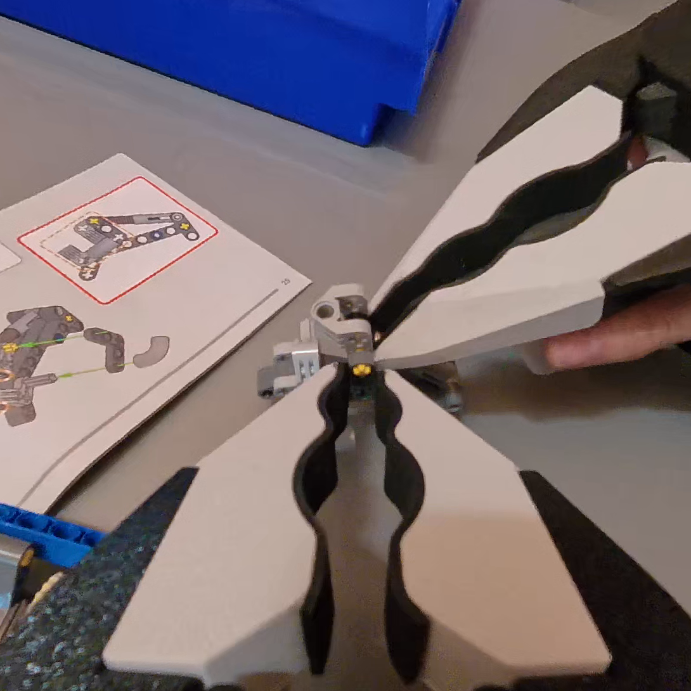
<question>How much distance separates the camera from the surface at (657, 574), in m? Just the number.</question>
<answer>0.166</answer>
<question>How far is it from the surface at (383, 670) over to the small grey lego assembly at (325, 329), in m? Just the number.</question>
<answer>0.100</answer>
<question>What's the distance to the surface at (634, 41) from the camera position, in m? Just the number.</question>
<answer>0.168</answer>
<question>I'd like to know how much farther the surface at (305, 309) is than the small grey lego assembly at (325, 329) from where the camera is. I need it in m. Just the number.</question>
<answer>0.066</answer>
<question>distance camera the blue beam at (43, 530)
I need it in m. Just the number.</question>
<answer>0.127</answer>
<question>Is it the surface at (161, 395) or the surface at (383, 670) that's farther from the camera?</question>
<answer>surface at (161, 395)</answer>
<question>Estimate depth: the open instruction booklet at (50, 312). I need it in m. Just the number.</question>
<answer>0.184</answer>
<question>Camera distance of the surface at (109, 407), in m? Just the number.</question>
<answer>0.166</answer>
